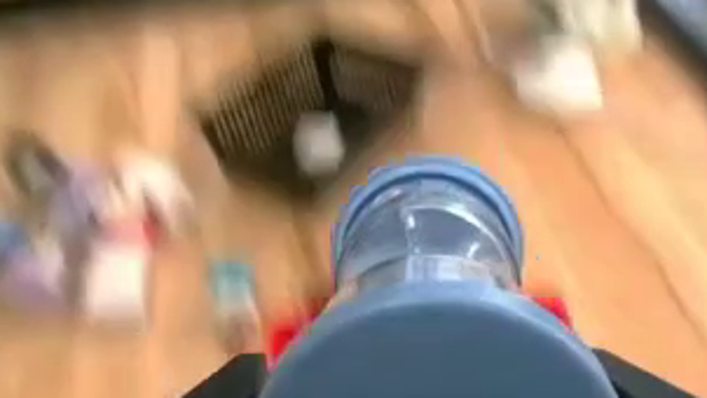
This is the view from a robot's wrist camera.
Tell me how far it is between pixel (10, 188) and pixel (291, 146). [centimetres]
20.2

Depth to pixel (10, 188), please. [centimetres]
54.7

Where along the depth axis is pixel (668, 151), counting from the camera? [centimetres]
55.9

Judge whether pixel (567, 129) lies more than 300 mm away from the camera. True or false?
True

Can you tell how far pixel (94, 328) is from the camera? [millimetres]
461

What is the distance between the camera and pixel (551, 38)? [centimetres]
66.8

